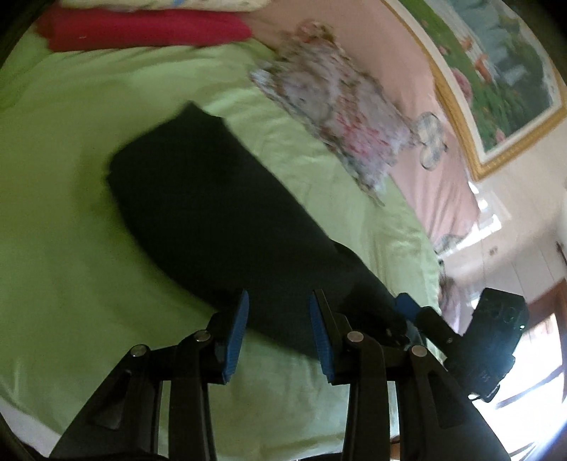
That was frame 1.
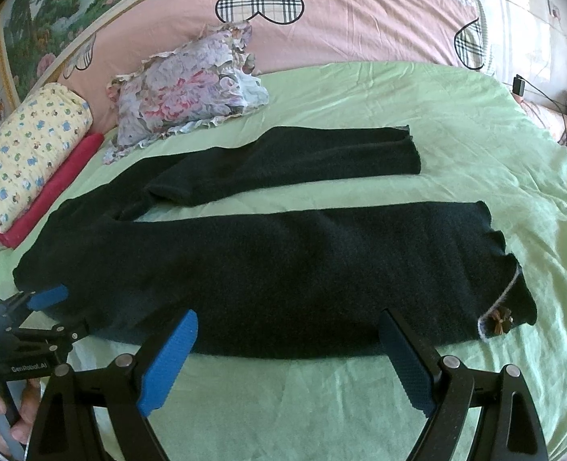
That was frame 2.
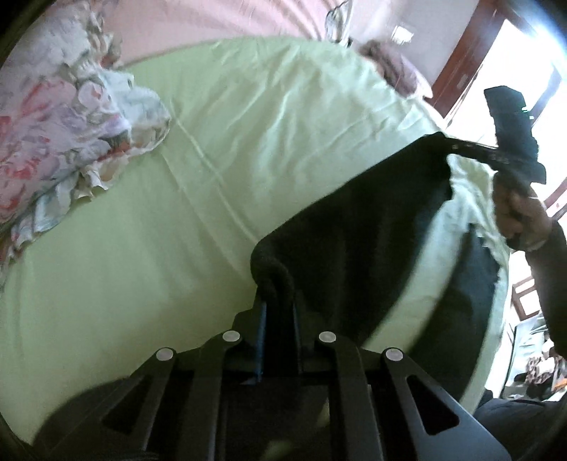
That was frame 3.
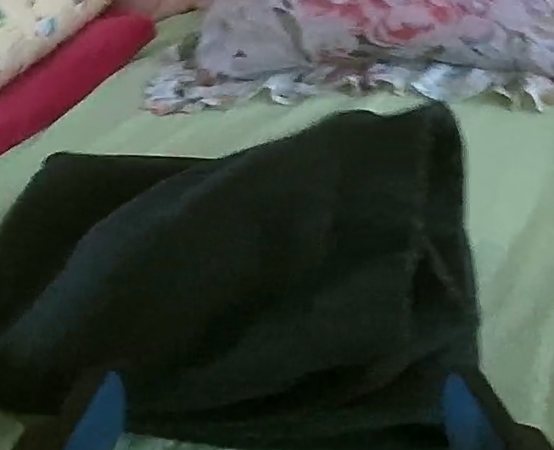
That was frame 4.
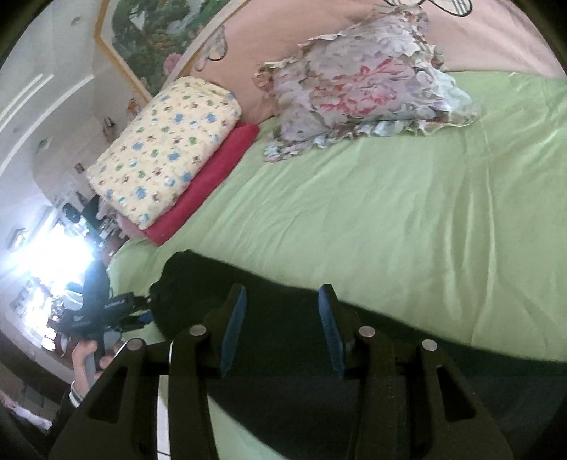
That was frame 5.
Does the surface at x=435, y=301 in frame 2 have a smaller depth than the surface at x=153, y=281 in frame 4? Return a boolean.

True

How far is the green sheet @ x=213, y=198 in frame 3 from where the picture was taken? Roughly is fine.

Approximately 188 mm

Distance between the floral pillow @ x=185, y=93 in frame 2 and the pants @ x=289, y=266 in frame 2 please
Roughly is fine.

Approximately 502 mm

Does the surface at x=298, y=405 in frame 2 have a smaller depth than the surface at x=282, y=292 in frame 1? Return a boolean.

True

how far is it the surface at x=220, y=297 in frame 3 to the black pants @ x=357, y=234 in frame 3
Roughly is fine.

Approximately 126 mm

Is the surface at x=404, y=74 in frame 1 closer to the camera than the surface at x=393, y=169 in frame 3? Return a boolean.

False

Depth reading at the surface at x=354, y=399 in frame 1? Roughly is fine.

Approximately 47 mm

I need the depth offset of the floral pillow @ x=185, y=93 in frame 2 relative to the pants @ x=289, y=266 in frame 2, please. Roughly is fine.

Approximately 301 mm

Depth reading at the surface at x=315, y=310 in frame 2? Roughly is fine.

Approximately 136 mm

